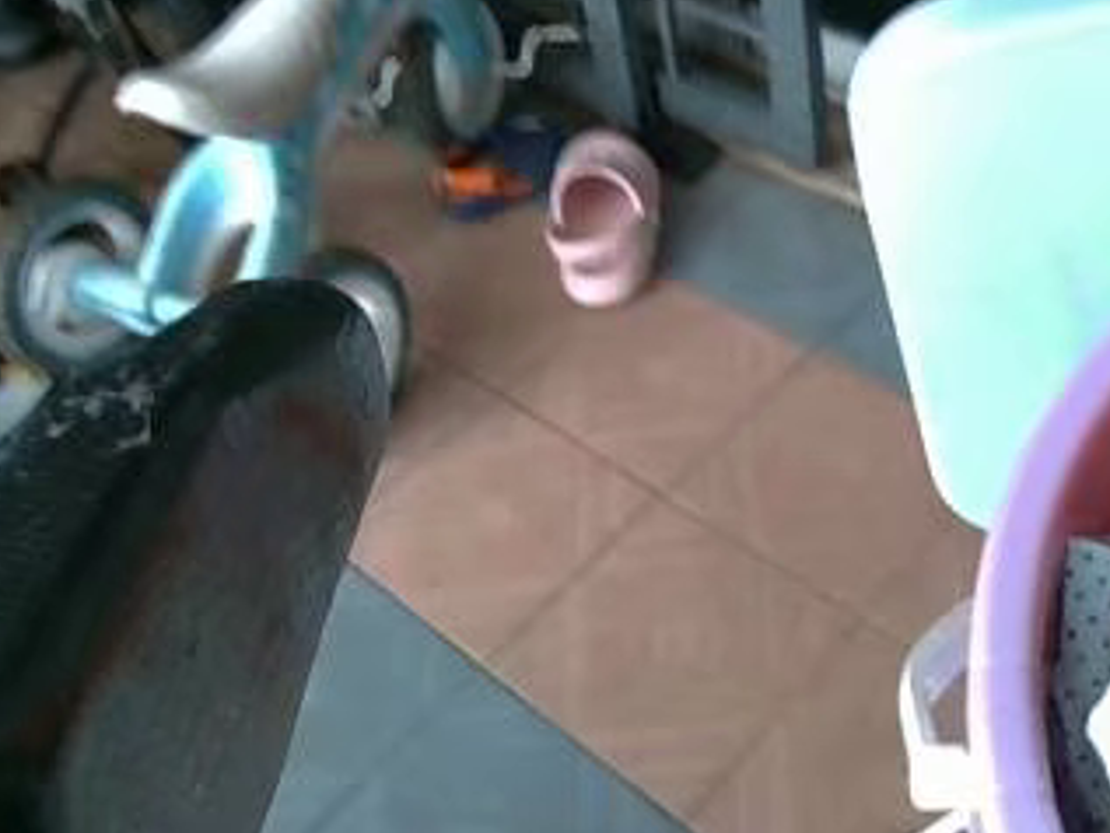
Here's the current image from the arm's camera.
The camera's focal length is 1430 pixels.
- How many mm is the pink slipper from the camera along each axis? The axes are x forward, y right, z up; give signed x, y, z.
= (1247, -112, 82)
